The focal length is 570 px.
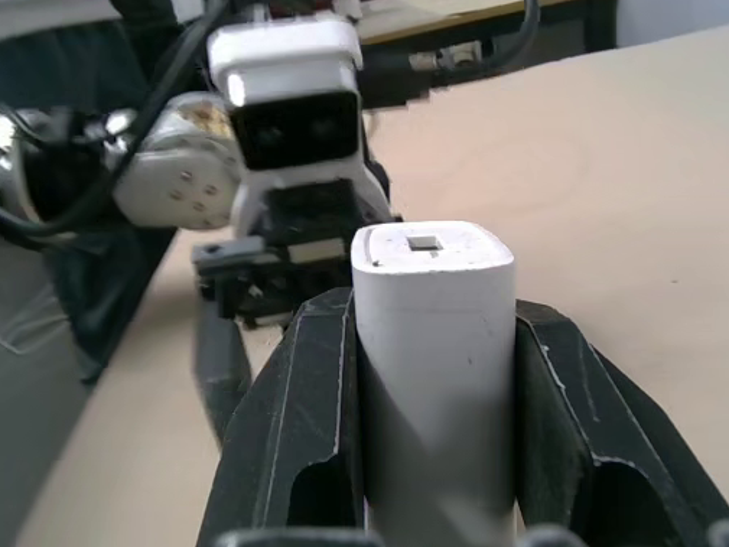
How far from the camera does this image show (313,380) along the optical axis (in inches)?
2.64

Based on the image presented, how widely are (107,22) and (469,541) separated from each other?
1023 mm

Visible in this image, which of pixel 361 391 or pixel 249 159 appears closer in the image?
pixel 361 391

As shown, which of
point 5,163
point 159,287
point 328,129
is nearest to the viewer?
point 328,129

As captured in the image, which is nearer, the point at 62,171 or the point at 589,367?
the point at 589,367

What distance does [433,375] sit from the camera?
7.2 centimetres

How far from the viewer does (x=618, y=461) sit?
0.059 meters

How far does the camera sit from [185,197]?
11.27 inches

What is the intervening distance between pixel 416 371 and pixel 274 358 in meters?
0.018

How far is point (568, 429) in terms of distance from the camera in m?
0.062

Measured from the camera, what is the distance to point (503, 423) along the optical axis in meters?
0.076

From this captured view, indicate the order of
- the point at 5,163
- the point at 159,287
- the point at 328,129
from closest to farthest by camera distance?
the point at 328,129 → the point at 5,163 → the point at 159,287

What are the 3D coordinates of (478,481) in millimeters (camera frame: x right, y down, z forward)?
(15, 28, 76)

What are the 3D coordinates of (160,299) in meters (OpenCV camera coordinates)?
(-0.123, 0.016, 0.349)

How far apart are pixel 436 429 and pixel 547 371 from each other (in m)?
0.017

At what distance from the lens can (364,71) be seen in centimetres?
19.5

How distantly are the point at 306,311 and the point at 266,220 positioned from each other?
0.125m

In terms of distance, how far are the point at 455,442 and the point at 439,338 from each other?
14 mm

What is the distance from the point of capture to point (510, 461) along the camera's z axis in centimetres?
7.8

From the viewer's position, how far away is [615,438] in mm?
61

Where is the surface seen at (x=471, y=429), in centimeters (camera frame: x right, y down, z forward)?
(1.4, 2.0, 7.4)

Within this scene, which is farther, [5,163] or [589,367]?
[5,163]

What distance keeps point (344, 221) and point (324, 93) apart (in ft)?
0.149
